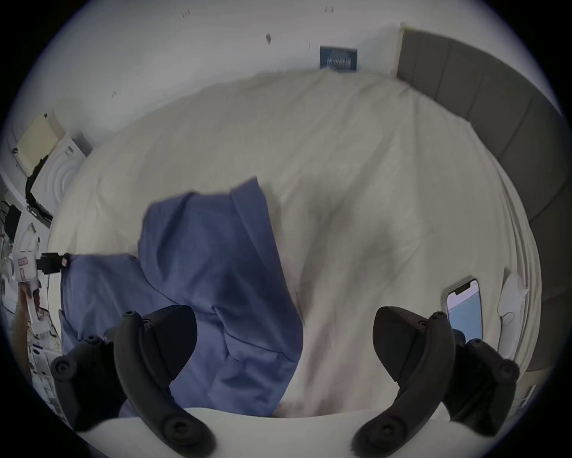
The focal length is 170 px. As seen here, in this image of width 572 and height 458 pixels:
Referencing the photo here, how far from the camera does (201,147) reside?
0.755 ft

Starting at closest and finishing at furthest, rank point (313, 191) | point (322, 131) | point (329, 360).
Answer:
1. point (329, 360)
2. point (313, 191)
3. point (322, 131)

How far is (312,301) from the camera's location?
0.448ft

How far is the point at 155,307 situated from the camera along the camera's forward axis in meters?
0.142

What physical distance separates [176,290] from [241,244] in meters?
0.090

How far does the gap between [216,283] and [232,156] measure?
0.533 ft

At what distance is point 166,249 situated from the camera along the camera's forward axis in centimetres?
16.2

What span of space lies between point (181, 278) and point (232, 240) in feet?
0.231

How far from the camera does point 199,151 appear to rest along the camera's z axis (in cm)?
22.7

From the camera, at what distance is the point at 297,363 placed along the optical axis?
0.118 m

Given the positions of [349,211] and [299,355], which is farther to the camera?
[349,211]

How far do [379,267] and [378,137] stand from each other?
0.173m

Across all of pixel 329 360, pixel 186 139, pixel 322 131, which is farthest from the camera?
pixel 186 139

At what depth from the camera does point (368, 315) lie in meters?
0.125

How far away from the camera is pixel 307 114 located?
0.228 meters

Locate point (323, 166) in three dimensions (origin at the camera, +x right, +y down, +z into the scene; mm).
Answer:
(44, -73, 183)

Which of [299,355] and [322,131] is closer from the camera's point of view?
[299,355]

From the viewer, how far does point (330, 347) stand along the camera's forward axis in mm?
120

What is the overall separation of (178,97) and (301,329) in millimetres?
744

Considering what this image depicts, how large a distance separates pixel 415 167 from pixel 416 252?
11.1cm

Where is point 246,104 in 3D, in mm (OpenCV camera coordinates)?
(-78, -246, 268)

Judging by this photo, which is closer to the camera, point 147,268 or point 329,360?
point 329,360

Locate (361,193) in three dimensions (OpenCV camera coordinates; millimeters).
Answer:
(79, -38, 164)
